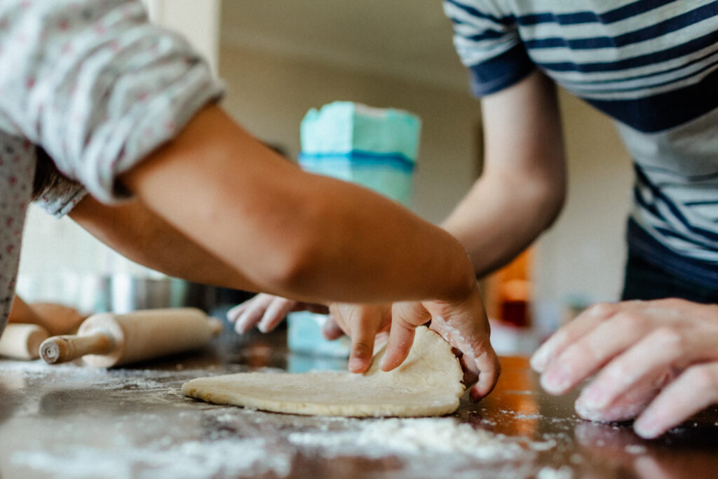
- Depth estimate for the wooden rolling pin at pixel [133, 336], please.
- 91.5 cm.
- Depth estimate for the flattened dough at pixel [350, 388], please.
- 79.5 cm.
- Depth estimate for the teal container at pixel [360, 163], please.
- 117.9 cm.
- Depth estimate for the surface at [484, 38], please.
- 100.0 cm.
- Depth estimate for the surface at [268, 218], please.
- 58.2 cm.
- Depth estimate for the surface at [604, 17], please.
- 86.6 cm.
